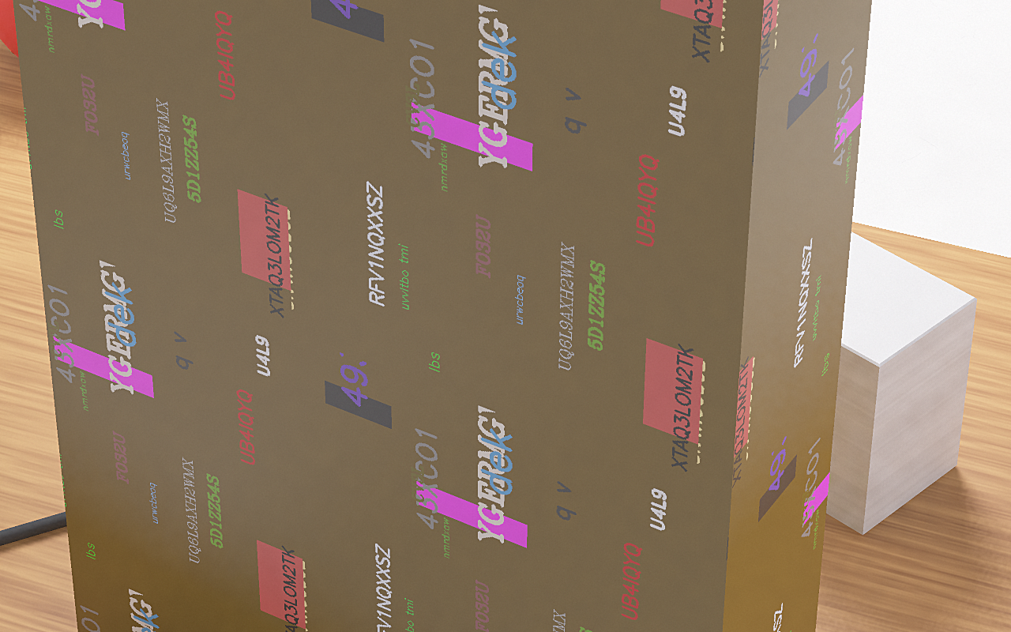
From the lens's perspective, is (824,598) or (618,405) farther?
(824,598)

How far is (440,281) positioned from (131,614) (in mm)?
195

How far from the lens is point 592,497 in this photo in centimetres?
79.4

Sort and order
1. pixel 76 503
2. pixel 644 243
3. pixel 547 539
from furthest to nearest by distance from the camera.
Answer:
pixel 76 503
pixel 547 539
pixel 644 243

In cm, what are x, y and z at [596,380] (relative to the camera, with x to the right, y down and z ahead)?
(2.2, 1.6, 77.1)

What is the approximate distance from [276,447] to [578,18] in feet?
0.613

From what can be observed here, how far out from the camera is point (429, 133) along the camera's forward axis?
756 mm

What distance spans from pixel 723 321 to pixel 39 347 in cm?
38.1

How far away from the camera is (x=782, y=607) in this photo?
831 millimetres

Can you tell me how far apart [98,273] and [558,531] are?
0.145 m

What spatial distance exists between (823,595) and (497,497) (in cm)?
18.5

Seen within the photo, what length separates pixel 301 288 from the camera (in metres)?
0.809

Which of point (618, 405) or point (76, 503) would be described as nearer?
point (618, 405)

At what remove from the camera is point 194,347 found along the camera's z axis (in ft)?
2.769

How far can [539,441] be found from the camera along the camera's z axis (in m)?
0.793

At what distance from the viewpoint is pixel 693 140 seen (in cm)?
71.4

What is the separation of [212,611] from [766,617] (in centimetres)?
17.1

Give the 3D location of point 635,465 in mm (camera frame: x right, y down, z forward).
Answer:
(32, 37, 780)

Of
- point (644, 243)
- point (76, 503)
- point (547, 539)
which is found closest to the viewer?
point (644, 243)

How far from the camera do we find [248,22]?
768mm

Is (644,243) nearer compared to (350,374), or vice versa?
(644,243)

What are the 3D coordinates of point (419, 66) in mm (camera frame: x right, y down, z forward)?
(-20, -59, 746)

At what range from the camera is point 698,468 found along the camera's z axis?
0.769 meters
